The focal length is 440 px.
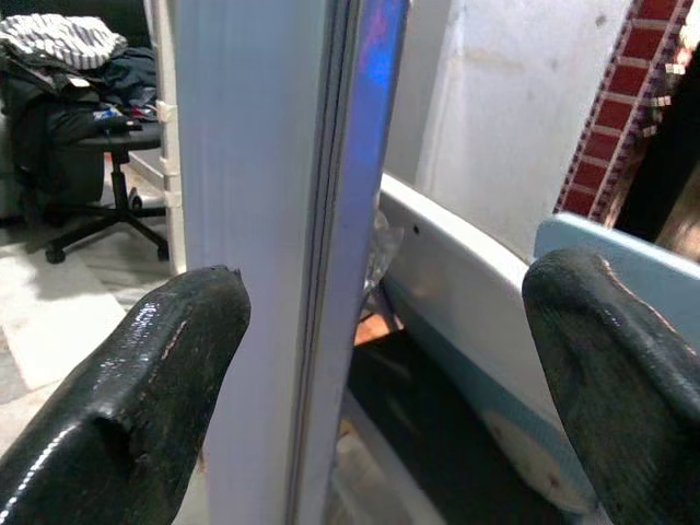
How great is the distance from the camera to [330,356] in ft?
1.01

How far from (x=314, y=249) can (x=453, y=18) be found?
2.539 ft

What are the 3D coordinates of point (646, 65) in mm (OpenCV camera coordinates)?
(451, -291, 647)

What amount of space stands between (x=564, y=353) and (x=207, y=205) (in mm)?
253

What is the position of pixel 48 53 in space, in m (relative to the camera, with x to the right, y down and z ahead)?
(-0.875, -0.616, 1.306)

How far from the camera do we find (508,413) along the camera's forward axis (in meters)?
0.50

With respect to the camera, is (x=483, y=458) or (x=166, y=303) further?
(x=483, y=458)

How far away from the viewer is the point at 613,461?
0.07 metres

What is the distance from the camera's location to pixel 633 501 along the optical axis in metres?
0.07

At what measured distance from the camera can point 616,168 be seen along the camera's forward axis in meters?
0.72

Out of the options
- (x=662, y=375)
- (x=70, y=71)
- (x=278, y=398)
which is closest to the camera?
(x=662, y=375)

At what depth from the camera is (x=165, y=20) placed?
2.831 feet

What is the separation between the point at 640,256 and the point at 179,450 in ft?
2.29

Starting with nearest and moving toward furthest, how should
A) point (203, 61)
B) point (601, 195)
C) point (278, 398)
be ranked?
point (203, 61) → point (278, 398) → point (601, 195)

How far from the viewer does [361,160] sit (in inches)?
9.23

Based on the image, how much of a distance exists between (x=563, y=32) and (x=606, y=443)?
85.4cm

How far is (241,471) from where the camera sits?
1.429ft

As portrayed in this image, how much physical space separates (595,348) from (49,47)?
167.3cm

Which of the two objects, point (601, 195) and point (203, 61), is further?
point (601, 195)

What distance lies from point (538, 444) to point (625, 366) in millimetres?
460

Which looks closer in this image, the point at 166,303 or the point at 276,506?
the point at 166,303

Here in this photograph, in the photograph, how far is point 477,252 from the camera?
32.8 centimetres

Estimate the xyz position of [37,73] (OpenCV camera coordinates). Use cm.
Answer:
(-86.7, -52.9, 124.8)
